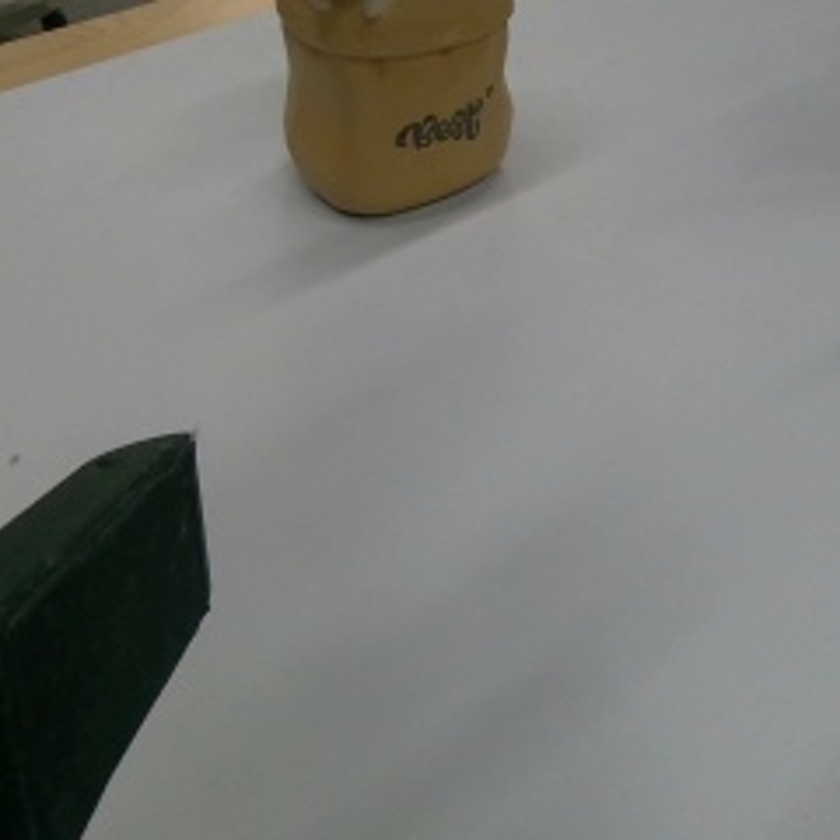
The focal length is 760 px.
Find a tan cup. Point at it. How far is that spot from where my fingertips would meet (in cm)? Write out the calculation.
Where the fingertips would meet: pixel (527, 469), depth: about 11.4 cm
Tan cup: pixel (397, 89), depth: about 24.2 cm
Ahead = object depth - fingertip depth = 24.2 - 11.4 = 12.8 cm
Right of the fingertips: about -3.1 cm
Down from the fingertips: about -11.3 cm
Distance = sqrt(ahead^2 + right^2 + down^2) = sqrt(12.8^2 + (-3.1)^2 + (-11.3)^2) = 17.4 cm
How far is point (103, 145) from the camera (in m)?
0.31
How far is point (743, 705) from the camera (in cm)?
17.1
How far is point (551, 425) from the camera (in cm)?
22.1
